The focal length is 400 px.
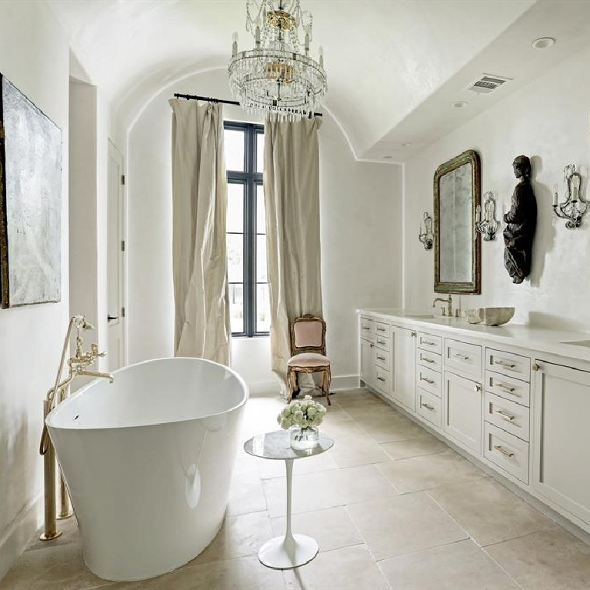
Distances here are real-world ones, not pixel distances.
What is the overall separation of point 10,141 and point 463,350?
2.91 m

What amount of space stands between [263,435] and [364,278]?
125 inches

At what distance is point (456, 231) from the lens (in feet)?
12.7

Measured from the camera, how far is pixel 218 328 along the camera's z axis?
4.20m

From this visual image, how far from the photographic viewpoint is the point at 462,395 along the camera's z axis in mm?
2871

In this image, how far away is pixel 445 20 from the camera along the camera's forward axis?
2588mm

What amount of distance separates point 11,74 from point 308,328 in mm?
3263

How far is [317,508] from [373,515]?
317 mm

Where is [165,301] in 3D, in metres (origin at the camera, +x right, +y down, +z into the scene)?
(-1.41, 0.07, 4.27)

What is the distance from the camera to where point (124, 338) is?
159 inches

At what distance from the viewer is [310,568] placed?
69.9 inches

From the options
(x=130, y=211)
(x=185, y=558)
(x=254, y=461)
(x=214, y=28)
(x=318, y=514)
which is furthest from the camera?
(x=130, y=211)

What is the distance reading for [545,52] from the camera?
8.34 ft

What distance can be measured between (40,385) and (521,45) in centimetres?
346

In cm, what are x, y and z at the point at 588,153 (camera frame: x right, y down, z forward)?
(187, -90, 251)

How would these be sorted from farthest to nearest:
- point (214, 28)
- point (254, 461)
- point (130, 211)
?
1. point (130, 211)
2. point (214, 28)
3. point (254, 461)

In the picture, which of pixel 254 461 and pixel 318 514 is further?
pixel 254 461

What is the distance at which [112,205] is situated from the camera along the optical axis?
3684 millimetres

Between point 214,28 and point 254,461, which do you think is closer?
point 254,461

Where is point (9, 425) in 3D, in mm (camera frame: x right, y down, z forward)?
(-1298, 591, 1796)

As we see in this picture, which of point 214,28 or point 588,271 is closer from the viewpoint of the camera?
point 588,271

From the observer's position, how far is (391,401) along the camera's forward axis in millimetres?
4016

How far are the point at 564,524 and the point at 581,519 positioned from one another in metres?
0.17
